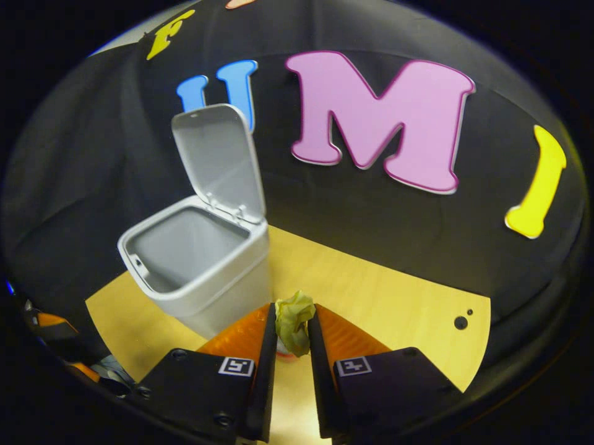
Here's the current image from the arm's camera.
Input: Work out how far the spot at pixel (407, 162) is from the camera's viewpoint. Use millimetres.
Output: 296 millimetres, roughly.
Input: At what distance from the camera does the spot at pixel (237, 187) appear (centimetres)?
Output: The depth is 26 centimetres.
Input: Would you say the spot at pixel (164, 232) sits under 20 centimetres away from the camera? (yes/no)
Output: no
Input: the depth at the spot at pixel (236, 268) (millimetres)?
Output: About 224 millimetres.
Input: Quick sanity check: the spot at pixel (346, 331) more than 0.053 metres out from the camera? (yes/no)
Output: yes
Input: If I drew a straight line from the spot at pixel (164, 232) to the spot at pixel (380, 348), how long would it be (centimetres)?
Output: About 38 centimetres, straight-line.
